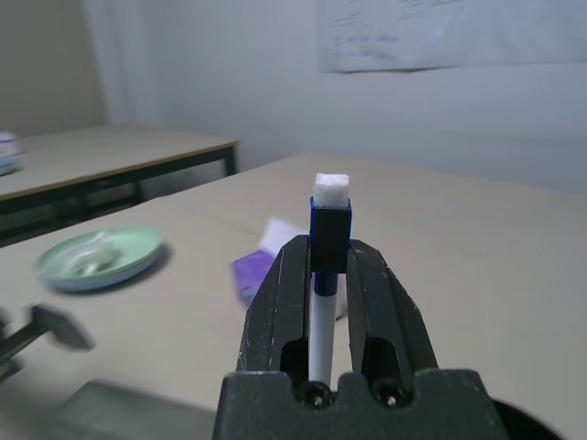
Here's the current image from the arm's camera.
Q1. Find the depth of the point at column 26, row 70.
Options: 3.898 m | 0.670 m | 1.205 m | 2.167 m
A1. 2.167 m

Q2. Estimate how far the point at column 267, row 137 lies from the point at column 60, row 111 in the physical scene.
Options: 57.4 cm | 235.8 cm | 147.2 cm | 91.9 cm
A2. 147.2 cm

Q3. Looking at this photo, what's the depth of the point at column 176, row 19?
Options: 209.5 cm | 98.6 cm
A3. 209.5 cm

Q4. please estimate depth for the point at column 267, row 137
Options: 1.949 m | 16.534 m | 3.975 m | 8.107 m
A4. 1.949 m

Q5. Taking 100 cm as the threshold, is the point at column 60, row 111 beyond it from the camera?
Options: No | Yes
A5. Yes

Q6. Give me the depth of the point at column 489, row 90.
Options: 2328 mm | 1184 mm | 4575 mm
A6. 1184 mm

